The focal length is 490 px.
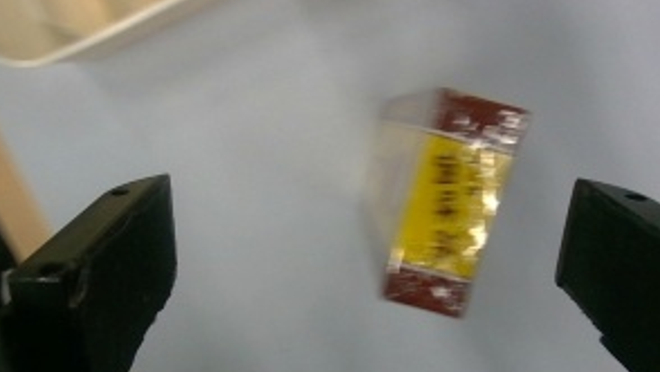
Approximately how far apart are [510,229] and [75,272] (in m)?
0.231

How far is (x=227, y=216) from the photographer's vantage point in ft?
0.831

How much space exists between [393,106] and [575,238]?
0.159m

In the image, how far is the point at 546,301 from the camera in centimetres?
26.4

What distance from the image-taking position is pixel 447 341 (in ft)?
0.881

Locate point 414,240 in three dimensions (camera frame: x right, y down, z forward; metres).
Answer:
(0.026, 0.017, 0.155)

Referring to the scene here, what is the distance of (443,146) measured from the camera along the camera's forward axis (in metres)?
0.150

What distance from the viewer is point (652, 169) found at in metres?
0.251

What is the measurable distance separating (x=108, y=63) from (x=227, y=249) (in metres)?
0.112

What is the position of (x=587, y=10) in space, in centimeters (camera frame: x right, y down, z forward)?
(12.4, -8.6, 23.7)

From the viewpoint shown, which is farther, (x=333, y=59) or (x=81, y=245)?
(x=333, y=59)

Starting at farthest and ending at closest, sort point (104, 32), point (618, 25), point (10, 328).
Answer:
1. point (618, 25)
2. point (104, 32)
3. point (10, 328)

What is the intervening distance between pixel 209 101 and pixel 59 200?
96mm

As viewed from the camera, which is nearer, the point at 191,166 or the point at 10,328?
the point at 10,328

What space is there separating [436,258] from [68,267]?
0.116 m

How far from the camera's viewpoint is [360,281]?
0.260 metres

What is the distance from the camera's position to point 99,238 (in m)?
0.070

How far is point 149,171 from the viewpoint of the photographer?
0.816ft

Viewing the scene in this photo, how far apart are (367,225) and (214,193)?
0.081 meters

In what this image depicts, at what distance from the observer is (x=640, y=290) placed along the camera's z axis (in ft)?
0.254

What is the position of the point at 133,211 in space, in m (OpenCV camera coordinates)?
(-0.032, 0.004, 0.079)

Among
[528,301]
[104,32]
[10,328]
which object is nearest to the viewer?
[10,328]
